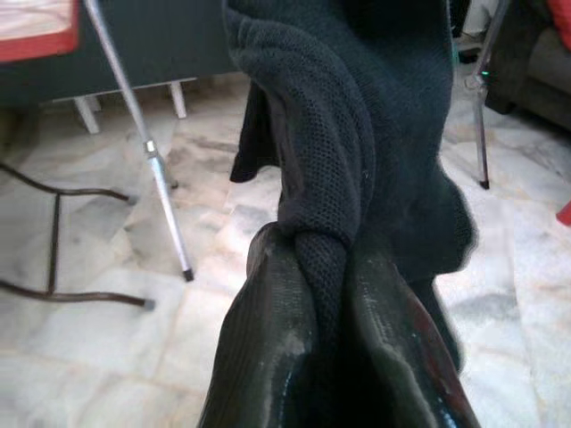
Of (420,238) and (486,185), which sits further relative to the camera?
(486,185)

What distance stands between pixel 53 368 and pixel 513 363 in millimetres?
1066

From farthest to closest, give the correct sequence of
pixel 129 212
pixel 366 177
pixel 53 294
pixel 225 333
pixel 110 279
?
1. pixel 129 212
2. pixel 110 279
3. pixel 53 294
4. pixel 366 177
5. pixel 225 333

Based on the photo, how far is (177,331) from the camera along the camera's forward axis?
88.5cm

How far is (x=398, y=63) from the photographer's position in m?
0.10

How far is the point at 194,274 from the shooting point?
1.01 m

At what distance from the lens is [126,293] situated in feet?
3.17

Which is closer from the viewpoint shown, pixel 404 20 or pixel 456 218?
pixel 404 20

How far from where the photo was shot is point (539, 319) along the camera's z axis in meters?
0.91

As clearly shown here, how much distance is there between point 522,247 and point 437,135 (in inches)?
46.54

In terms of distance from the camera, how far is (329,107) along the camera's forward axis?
75 mm

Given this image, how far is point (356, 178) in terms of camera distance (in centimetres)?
7.5

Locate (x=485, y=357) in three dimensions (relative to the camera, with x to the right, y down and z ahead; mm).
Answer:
(466, 344, 840)

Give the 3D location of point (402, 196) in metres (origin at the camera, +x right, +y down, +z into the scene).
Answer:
(0.035, -0.005, 0.109)

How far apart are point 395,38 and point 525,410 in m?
0.94

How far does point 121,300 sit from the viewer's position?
87.5cm

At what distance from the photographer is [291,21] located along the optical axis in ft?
0.30

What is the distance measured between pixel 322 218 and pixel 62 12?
1.458 feet

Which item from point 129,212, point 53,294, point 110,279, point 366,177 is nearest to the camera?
point 366,177

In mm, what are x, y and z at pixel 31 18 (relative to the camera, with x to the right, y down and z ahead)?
(-255, -192, 358)

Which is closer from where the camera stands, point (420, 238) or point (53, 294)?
point (420, 238)

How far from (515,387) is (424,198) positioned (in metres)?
0.91
